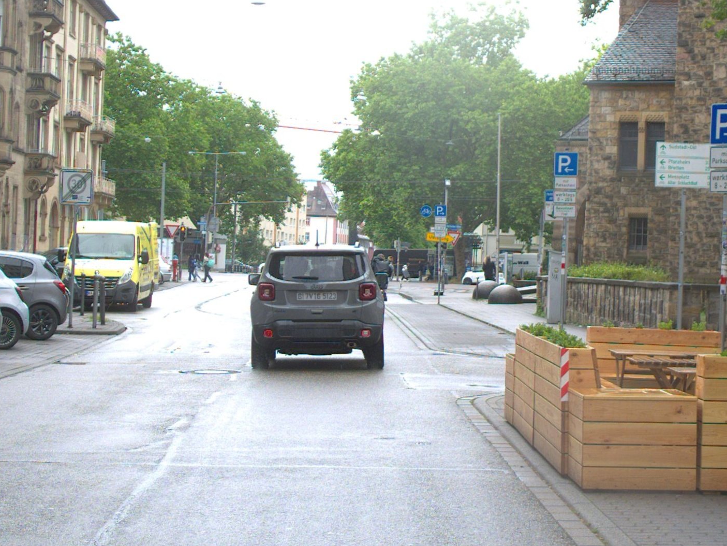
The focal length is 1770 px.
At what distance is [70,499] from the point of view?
11294mm

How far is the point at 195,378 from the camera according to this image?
72.2 ft

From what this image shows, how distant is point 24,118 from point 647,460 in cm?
6222

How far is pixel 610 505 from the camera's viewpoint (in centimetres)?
1131

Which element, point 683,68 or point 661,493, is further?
point 683,68

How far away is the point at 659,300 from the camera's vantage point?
1298 inches

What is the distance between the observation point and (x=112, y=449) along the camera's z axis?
14.0 m

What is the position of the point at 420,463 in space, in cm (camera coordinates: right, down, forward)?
(44, 143, 1345)

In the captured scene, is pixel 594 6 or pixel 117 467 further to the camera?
pixel 594 6

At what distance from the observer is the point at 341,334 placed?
22781 millimetres

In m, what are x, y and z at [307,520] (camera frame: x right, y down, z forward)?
(-0.33, 1.44, 10.39)

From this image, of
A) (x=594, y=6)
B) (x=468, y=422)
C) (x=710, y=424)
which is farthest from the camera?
(x=594, y=6)

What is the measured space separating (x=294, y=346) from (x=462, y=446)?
8.27 m

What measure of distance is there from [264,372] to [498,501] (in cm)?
1166

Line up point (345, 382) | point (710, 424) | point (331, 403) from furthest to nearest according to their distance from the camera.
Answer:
point (345, 382) → point (331, 403) → point (710, 424)

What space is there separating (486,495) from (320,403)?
6971 mm

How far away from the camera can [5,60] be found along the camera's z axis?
64.8 meters

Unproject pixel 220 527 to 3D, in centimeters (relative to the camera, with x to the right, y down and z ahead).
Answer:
(-83, 146, 1022)

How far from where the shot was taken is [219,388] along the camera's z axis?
2014 centimetres

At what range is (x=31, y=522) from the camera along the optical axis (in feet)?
33.3

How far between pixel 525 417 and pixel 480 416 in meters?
1.44

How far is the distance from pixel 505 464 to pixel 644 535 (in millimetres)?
3447

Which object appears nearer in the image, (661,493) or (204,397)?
(661,493)
